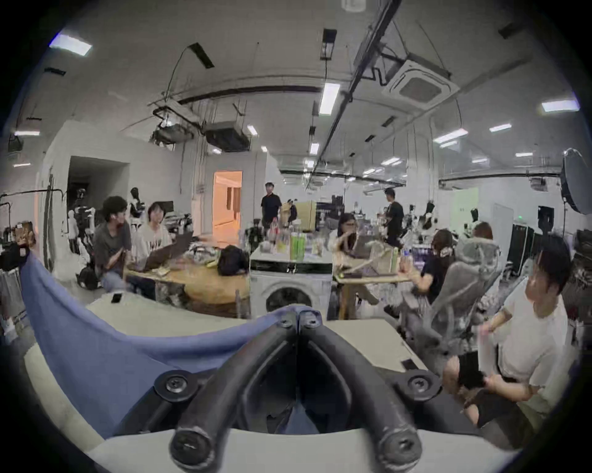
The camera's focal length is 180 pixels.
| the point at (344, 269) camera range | 1.25 m |
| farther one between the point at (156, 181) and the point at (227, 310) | the point at (156, 181) |
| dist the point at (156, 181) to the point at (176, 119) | 1.97 m |
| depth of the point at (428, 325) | 0.86 m |
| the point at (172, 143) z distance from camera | 4.50 m |
